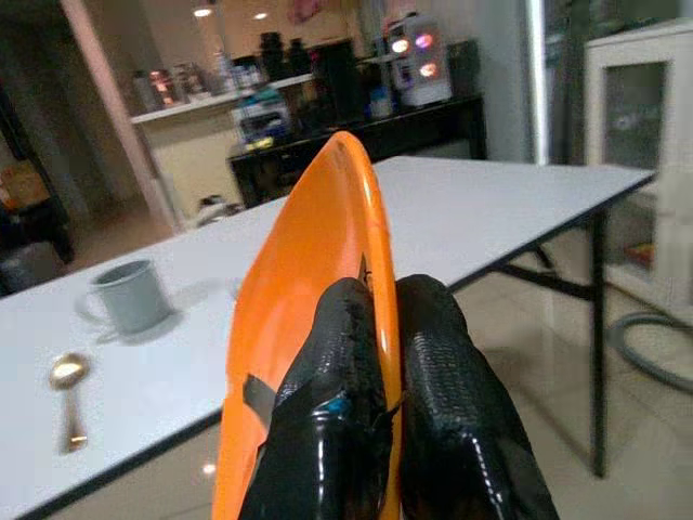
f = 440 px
Which is nearer in depth, the spot at <671, 491> or the spot at <666, 78>?
Answer:
The spot at <671, 491> is nearer.
Tell me the distance from the viewpoint to the spot at <109, 368>.
Answer:
Somewhere near 51.4 cm.
What depth does the camera see the spot at <277, 352> at?
Answer:
The spot at <277, 352> sits about 19.7 cm away.
Report the depth value at the spot at <349, 256>.
Answer:
13.4 cm, roughly.
What's the range from the camera to the spot at <600, 281>?
Answer:
About 76.8 cm.
Give me the depth of the spot at <402, 377>.
Answer:
I'd say 6.8 cm.
Estimate the true distance between the spot at <402, 377> and the spot at <109, 368>.
Answer:
My estimate is 54.0 cm.
